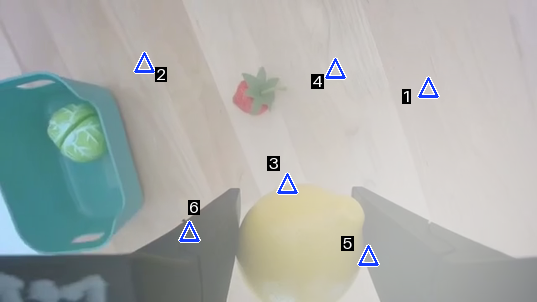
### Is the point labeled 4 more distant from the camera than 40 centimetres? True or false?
false

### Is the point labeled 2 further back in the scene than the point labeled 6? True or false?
true

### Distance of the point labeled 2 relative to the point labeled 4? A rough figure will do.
A straight line from the point labeled 4 to the point labeled 2 would be 18 centimetres long.

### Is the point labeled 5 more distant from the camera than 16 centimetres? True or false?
false

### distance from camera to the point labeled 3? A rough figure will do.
Judging by eye, the point labeled 3 is 25 centimetres from the camera.

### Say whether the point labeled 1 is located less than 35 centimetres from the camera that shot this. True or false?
true

